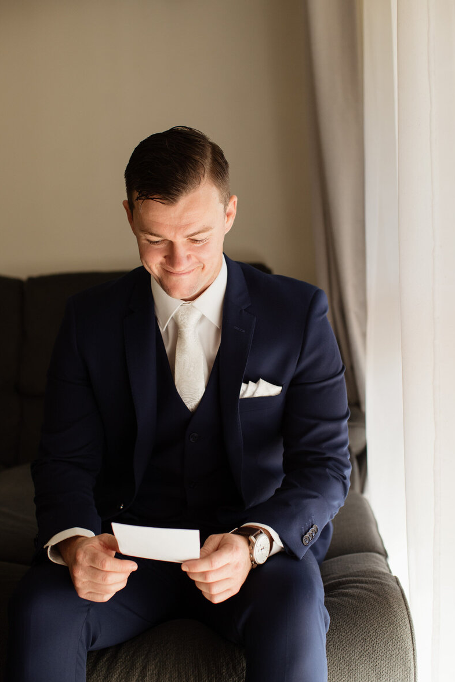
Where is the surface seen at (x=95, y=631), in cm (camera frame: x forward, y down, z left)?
(115, 56, 25)

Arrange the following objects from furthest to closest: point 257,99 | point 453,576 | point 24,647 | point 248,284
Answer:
point 257,99 → point 248,284 → point 453,576 → point 24,647

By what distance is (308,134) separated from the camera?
2.34 meters

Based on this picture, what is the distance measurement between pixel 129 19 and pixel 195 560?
2367 millimetres

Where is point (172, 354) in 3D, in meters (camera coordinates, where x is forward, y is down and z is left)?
(1.40, 0.03, 0.13)

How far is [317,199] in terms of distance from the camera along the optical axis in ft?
7.70

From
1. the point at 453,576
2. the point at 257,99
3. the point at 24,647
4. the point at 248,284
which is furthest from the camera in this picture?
the point at 257,99

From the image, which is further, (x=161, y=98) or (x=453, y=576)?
(x=161, y=98)

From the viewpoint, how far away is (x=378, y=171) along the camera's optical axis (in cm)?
191

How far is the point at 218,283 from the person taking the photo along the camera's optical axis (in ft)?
4.57

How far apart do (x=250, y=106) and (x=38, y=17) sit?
1.01m

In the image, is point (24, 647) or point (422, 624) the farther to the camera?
point (422, 624)

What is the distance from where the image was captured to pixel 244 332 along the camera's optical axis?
1.36m

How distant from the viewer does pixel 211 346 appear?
4.60ft

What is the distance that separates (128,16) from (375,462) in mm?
2093

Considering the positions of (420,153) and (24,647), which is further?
(420,153)

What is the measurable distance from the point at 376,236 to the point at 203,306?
823 millimetres

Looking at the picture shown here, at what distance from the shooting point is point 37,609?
1.07 meters

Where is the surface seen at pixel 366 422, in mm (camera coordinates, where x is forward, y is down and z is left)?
(2143, 291, -493)

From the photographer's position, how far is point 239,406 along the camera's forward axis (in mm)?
1342

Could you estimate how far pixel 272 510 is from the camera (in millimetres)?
1203

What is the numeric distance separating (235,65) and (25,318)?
54.4 inches

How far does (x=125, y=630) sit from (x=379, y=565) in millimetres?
670
